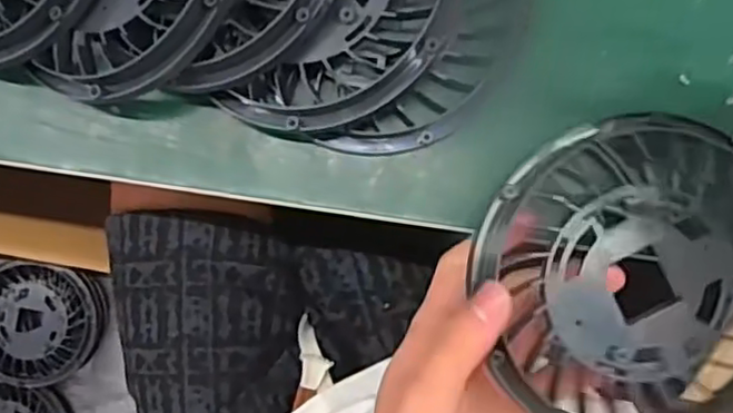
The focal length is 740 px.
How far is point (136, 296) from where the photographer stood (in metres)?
0.487

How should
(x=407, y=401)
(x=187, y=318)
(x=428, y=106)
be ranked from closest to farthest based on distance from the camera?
1. (x=407, y=401)
2. (x=428, y=106)
3. (x=187, y=318)

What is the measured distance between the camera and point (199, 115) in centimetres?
35.6

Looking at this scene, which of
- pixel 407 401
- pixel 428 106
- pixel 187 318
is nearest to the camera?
pixel 407 401

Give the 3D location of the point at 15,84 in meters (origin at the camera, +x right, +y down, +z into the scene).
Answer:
(-0.174, -0.060, 0.357)

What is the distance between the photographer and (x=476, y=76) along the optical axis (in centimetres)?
34.9

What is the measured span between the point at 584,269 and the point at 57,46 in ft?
0.806

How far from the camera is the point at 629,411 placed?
31.0 centimetres

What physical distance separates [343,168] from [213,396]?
0.674 ft

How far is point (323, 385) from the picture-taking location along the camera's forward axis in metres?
0.473

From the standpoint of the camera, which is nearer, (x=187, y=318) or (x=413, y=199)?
(x=413, y=199)

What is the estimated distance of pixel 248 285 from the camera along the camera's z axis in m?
0.491

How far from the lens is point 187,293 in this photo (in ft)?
1.564

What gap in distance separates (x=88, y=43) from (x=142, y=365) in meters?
0.240

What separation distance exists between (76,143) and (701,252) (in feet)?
0.927

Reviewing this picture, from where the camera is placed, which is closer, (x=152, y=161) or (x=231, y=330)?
(x=152, y=161)

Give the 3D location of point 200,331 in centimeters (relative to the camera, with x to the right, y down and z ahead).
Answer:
(-11.0, 8.2, 47.5)

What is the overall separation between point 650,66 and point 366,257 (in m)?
0.232

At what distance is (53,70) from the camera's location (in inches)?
13.02

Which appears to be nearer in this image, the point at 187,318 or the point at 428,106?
the point at 428,106

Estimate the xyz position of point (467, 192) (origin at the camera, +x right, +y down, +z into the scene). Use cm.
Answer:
(4.5, -0.5, 34.9)

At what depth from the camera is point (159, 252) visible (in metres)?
0.485

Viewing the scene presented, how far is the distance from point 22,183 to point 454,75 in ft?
2.610
